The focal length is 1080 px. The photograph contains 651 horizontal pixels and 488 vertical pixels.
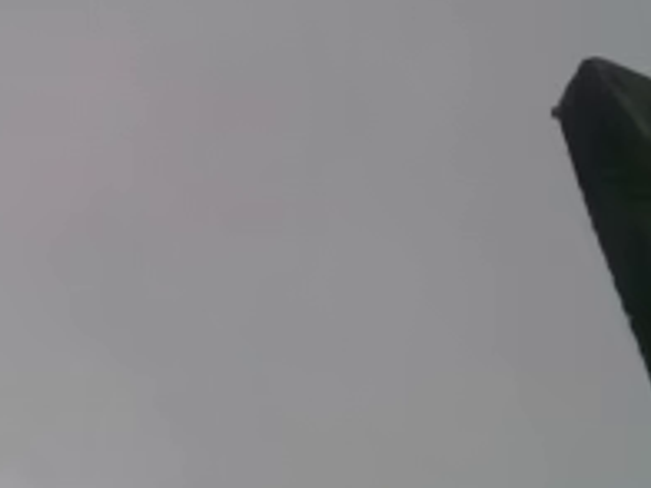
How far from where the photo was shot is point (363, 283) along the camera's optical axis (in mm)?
294

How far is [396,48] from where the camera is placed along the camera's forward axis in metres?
0.360

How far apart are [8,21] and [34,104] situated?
39mm

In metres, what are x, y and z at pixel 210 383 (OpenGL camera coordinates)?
(-0.028, -0.033, -0.262)

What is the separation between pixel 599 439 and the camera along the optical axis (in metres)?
0.281

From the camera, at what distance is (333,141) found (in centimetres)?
32.6

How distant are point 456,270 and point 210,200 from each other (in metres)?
0.067

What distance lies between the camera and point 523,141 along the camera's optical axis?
0.344m

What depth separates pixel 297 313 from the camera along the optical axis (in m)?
0.282

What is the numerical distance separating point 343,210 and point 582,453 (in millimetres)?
84

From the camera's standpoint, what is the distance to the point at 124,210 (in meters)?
0.289

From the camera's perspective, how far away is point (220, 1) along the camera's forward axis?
35.7cm

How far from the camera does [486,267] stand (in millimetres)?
307

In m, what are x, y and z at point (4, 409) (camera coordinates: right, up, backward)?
(-0.073, -0.039, -0.243)

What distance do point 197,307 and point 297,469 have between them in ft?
0.156

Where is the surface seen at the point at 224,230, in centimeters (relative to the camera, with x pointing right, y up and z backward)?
(-2.8, 0.4, -29.4)
